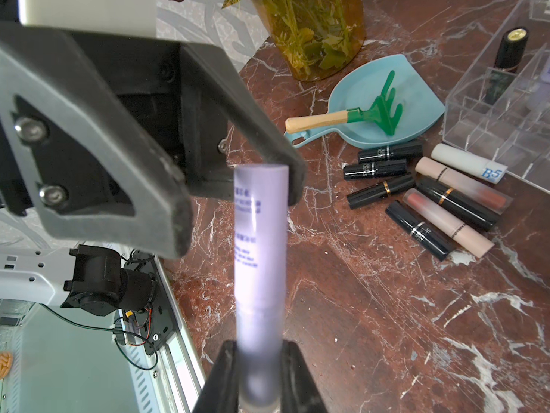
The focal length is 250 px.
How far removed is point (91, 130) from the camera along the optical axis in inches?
2.33

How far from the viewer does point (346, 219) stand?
1.151ft

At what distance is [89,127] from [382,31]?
1.681ft

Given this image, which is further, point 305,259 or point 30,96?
point 305,259

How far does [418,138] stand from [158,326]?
47.9 centimetres

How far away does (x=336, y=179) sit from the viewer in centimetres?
37.9

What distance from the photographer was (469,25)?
37.4 cm

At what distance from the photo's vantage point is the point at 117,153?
0.058 meters

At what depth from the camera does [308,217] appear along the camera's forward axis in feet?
1.235

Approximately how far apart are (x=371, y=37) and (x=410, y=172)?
26.3 cm

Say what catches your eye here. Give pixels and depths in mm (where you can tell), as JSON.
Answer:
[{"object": "pale lilac cylindrical lipstick tube", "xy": [259, 234], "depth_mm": 76}, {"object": "red marble counter", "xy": [412, 311], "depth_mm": 282}, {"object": "clear acrylic grid organizer", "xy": [546, 156]}]

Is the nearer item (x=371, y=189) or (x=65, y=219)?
(x=65, y=219)

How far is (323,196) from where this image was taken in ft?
1.243

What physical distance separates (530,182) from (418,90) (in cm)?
16.9

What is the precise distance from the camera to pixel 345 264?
33.0 cm

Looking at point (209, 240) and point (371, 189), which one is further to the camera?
point (209, 240)

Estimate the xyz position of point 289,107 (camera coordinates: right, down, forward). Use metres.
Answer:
(0.026, -0.172, 0.475)

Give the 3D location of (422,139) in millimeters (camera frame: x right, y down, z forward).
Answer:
(191, -81, 345)
